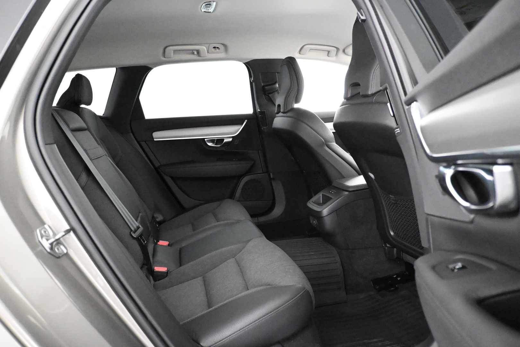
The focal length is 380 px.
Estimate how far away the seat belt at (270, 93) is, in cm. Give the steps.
Endpoints: (275, 81), (275, 105)
True span ~ 13.0 cm
Apparent span = 105 - 81 = 24 px
Depth = focal length * true span / apparent span = 380 * 13.0 / 24 = 205.8 cm
